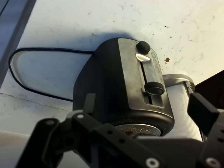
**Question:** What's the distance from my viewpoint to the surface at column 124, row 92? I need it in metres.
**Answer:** About 0.270m.

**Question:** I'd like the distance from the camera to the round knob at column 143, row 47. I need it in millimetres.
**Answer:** Depth: 334mm.

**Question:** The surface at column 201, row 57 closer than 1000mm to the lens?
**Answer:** Yes.

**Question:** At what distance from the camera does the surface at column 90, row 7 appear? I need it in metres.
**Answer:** I'd estimate 0.312m.

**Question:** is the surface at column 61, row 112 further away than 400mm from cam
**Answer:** Yes.

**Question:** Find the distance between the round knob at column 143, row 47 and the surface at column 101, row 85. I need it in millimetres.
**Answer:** It comes to 112mm.

